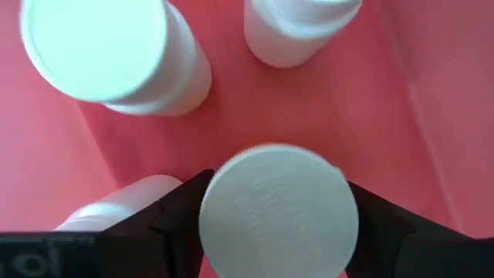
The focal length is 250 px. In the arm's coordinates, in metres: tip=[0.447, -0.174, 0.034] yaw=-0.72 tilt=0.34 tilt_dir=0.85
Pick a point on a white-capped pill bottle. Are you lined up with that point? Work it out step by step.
White-capped pill bottle: at (278, 212)
Spot straight below the gripper: (272, 185)
Offset right in the picture ≈ -0.002 m
Offset up in the picture ≈ -0.001 m
Picture right, in the arm's axes = (cos(yaw), sin(yaw)) = (cos(-0.72), sin(-0.72)) = (0.752, -0.659)
Picture up, in the arm's axes = (-sin(yaw), cos(yaw)) = (0.659, 0.752)
Move = offset right × picture right + offset up × picture up = -0.002 × (0.752, -0.659) + (-0.001) × (0.659, 0.752) = (-0.002, 0.001) m
Goal = tip + move = (0.447, -0.174) + (-0.002, 0.001) = (0.445, -0.173) m
Length of the move = √((-0.002)² + 0.001²) = 0.002 m
Lined up (within 0.02 m)? 0.002 < 0.02, so yes
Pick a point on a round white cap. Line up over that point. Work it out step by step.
Round white cap: at (232, 177)
Spot straight below the gripper: (272, 185)
Offset right in the picture ≈ -0.015 m
Offset up in the picture ≈ 0.009 m
Picture right, in the arm's axes = (cos(yaw), sin(yaw)) = (cos(-0.72), sin(-0.72)) = (0.752, -0.659)
Picture up, in the arm's axes = (-sin(yaw), cos(yaw)) = (0.659, 0.752)
Move = offset right × picture right + offset up × picture up = -0.015 × (0.752, -0.659) + 0.009 × (0.659, 0.752) = (-0.005, 0.017) m
Goal = tip + move = (0.447, -0.174) + (-0.005, 0.017) = (0.442, -0.157) m
Length of the move = √((-0.005)² + 0.017²) = 0.018 m
Lined up to begin with (within 0.02 m)? 0.018 < 0.02, so yes
